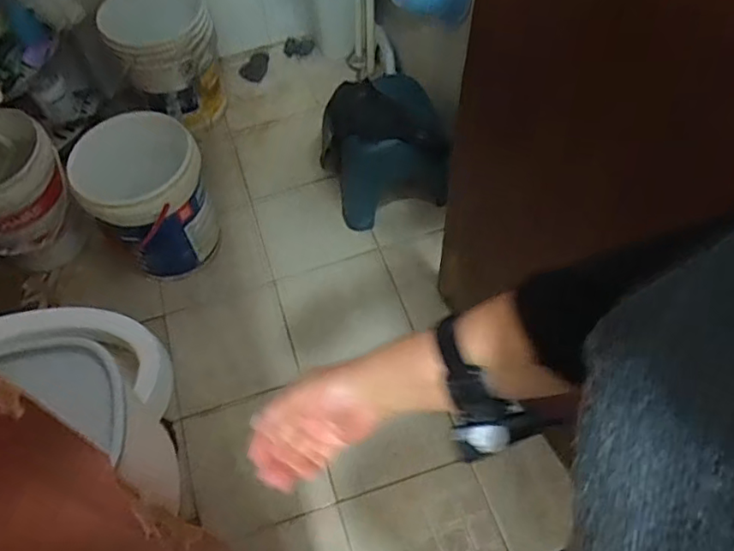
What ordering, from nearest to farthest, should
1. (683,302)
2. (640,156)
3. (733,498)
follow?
(733,498)
(683,302)
(640,156)

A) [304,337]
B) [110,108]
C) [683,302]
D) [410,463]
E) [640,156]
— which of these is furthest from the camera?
[110,108]

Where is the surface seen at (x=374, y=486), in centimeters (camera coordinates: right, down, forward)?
(1.6, 45.4, 127.1)

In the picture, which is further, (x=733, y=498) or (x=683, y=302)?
(x=683, y=302)

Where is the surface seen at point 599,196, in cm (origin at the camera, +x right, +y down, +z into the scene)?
(44.9, -15.2, 115.4)

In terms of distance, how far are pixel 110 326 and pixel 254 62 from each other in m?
1.43

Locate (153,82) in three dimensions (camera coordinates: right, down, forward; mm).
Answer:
(-654, -591, 1800)

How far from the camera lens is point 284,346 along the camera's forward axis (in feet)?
5.03

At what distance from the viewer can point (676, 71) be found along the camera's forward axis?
82.5 cm

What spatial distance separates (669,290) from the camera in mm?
215

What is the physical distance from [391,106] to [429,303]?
21.12 inches

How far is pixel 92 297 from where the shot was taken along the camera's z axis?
5.212 ft

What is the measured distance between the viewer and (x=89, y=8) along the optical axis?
77.18 inches

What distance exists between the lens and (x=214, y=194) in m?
1.68

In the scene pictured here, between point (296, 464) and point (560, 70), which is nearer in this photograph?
point (296, 464)

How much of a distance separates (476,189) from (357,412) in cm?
78.0

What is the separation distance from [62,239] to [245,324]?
0.54 meters

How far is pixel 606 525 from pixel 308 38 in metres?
2.21

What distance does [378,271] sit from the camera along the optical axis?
5.232 ft

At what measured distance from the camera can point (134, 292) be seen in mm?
1609

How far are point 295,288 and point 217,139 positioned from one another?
0.62m

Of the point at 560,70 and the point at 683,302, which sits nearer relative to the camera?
the point at 683,302

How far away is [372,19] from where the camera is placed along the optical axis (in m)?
1.99
